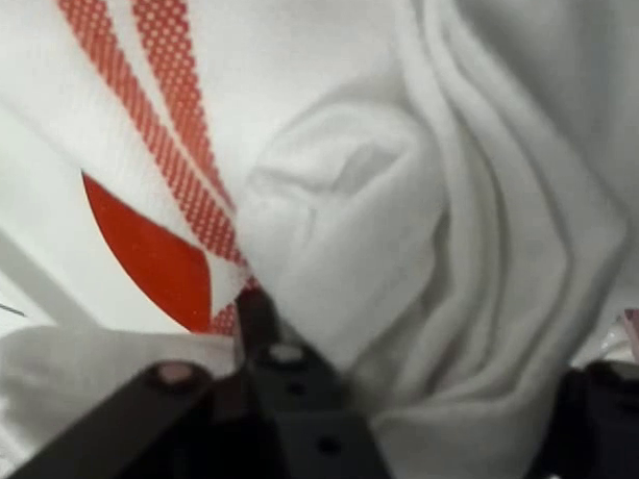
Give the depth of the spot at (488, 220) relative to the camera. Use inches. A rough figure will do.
5 in

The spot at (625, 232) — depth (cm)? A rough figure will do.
14 cm

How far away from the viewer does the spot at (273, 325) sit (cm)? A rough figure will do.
14 cm

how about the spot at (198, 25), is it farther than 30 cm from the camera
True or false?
false

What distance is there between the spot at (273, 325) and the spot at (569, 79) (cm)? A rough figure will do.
7 cm

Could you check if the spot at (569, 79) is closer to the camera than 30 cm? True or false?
true

